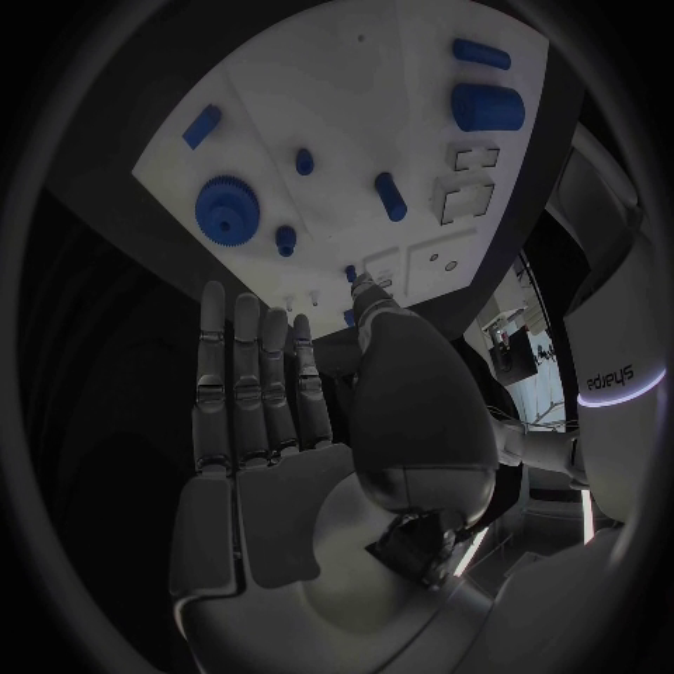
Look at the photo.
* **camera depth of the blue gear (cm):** 13.1
